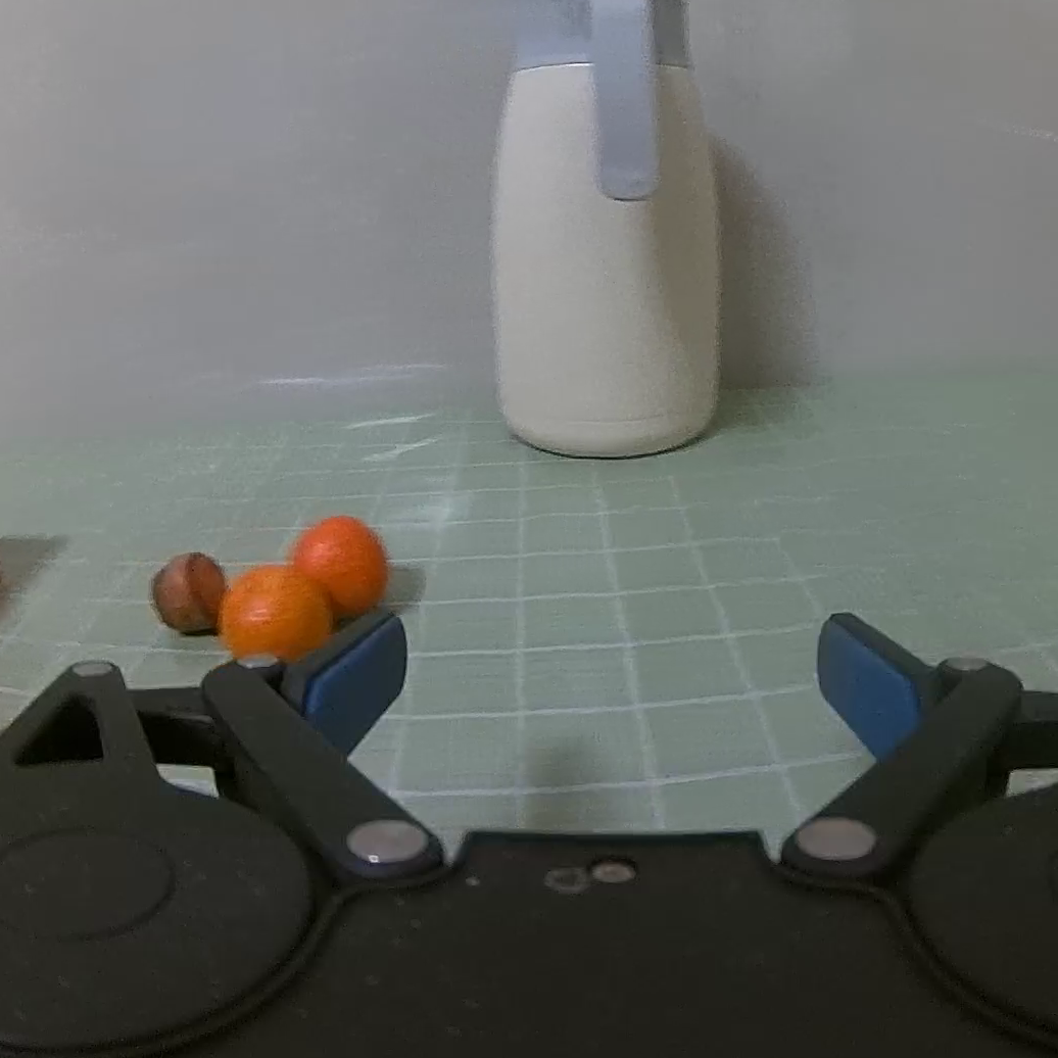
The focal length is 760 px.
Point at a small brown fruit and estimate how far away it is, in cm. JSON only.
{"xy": [186, 589], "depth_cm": 24.3}
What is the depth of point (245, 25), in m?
0.428
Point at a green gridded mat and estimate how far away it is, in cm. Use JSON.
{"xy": [735, 526], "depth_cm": 34.0}
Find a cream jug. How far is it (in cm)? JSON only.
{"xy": [608, 241], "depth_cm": 36.8}
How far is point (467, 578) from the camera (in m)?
0.301
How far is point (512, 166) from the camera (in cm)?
38.2
